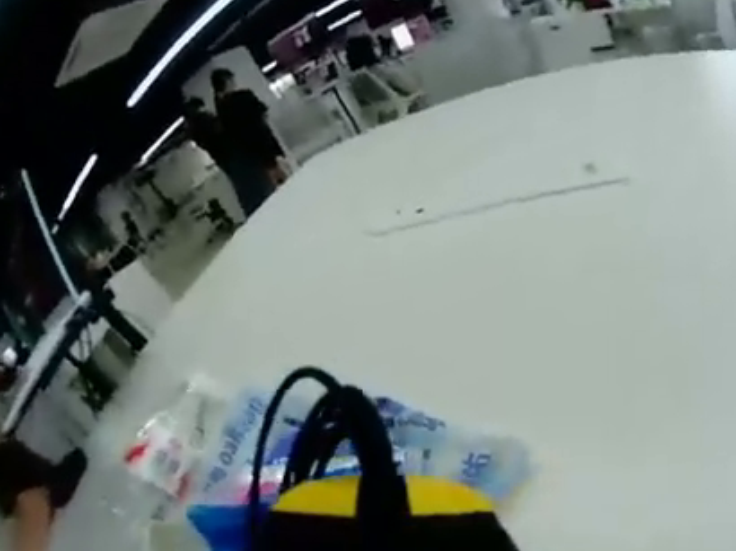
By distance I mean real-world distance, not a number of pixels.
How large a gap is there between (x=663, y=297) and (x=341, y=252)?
1.155ft

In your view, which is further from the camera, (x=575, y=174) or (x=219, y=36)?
(x=219, y=36)

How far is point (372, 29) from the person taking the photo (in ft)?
9.109

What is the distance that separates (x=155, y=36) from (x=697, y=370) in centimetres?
509.7

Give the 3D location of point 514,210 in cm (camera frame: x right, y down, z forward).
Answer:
(14.1, -6.5, 34.4)

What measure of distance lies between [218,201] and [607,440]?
4.807 m

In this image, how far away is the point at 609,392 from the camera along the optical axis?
0.162m

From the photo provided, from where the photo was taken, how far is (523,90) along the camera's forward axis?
693mm

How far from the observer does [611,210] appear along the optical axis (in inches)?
10.64

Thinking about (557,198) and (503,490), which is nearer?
(503,490)

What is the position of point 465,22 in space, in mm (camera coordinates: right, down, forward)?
(596, -1616, 1928)

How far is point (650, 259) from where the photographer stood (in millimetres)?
210

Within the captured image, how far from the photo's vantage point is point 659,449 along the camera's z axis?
4.83 inches

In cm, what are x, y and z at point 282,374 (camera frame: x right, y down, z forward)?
(-7.6, 8.7, 32.1)

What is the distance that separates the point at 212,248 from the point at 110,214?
2492 mm

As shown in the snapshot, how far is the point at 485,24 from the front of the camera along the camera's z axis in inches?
75.04

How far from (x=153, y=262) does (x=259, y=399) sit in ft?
20.505

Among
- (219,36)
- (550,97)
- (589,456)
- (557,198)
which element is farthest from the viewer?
(219,36)

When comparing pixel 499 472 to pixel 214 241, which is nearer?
pixel 499 472

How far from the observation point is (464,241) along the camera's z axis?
34.3cm

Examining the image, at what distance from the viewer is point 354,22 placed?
177.68 inches

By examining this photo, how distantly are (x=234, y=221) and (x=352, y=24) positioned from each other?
3.260 m

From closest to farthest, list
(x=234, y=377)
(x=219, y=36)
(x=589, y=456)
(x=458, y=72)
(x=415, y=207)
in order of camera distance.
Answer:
(x=589, y=456), (x=234, y=377), (x=415, y=207), (x=458, y=72), (x=219, y=36)
